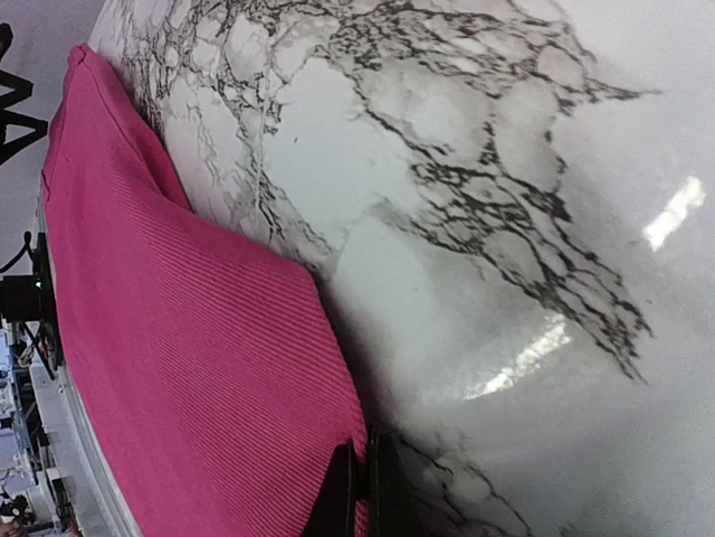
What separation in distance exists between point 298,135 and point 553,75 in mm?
76

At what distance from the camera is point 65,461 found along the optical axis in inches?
18.43

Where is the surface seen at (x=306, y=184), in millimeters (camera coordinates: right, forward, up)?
(-12, 113, 24)

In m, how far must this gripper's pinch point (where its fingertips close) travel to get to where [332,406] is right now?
0.016

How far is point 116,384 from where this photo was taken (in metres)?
0.197

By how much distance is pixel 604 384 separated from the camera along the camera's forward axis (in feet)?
0.212

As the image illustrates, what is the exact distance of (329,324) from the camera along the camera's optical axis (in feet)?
0.331

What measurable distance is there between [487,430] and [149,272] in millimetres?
139

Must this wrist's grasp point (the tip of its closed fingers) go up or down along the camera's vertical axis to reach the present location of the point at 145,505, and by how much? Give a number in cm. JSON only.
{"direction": "down", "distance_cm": 10.1}

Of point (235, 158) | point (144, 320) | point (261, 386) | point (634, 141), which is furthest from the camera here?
point (144, 320)

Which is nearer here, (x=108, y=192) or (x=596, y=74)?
(x=596, y=74)

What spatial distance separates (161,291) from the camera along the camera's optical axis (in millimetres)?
142

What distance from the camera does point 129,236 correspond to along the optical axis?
15.8 centimetres

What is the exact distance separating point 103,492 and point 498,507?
41.1 cm

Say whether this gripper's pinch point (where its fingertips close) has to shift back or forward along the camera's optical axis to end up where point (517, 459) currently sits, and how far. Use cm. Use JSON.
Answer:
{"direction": "back", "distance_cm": 1.9}

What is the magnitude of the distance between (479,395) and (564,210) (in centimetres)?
4.5

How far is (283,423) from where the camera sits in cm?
10.7

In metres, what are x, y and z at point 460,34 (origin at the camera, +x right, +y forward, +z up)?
(0.028, 0.082, 0.058)

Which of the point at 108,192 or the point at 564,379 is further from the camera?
the point at 108,192

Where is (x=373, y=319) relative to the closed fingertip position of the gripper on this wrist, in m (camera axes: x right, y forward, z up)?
(0.006, 0.006, 0.038)

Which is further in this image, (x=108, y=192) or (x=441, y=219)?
(x=108, y=192)

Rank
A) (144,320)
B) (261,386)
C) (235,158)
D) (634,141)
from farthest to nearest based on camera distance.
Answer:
(144,320) → (235,158) → (261,386) → (634,141)

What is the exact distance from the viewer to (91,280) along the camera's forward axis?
0.218m

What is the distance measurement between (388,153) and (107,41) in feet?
1.157

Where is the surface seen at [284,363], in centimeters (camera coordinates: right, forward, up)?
(-1.8, 10.5, -2.7)

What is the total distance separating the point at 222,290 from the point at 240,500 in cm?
7.8

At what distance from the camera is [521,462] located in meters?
0.075
